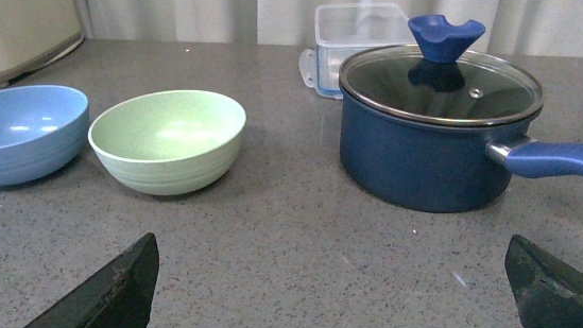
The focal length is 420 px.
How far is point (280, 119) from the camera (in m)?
0.501
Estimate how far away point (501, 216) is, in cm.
34.9
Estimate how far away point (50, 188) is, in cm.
38.0
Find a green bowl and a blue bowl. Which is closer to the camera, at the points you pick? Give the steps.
Green bowl: at (169, 142), depth ≈ 42.6 cm
Blue bowl: at (4, 153), depth ≈ 33.7 cm
Compare the depths: 33.7 < 42.6
Closer: blue bowl
